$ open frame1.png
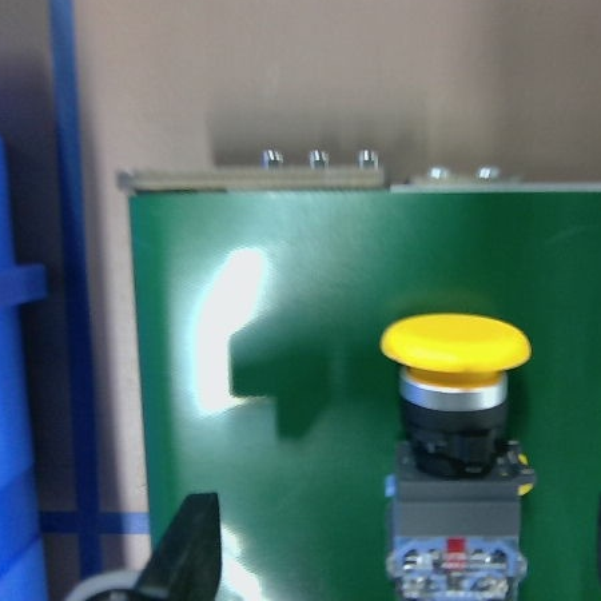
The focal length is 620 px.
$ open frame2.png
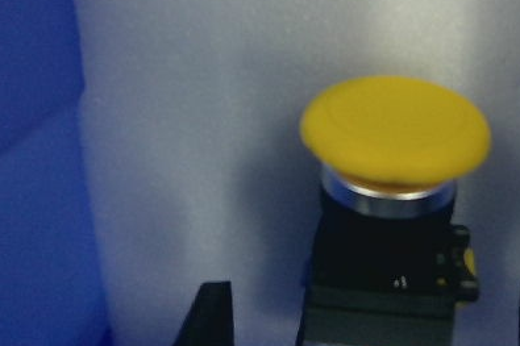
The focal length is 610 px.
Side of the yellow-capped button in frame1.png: right.
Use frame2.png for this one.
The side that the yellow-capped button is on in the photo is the right.
